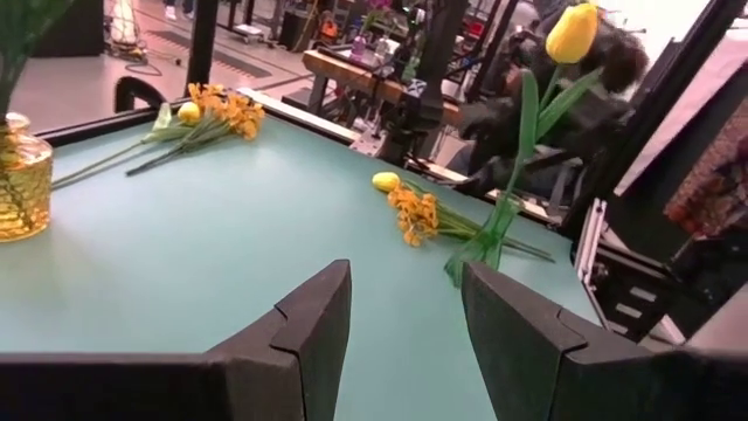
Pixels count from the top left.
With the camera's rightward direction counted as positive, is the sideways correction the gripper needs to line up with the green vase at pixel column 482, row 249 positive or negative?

positive

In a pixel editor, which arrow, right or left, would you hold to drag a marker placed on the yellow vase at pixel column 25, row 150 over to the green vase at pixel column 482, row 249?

right

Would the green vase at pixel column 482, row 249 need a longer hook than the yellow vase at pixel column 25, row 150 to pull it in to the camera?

yes

